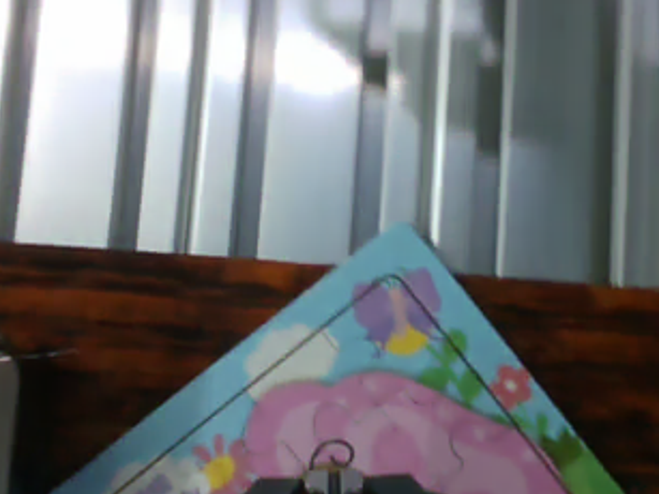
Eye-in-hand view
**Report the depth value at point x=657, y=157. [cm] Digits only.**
32.4

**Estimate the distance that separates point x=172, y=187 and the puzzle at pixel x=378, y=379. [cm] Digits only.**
9.3

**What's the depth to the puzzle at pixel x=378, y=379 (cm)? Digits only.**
31.0

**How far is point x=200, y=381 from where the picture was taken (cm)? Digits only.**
31.1

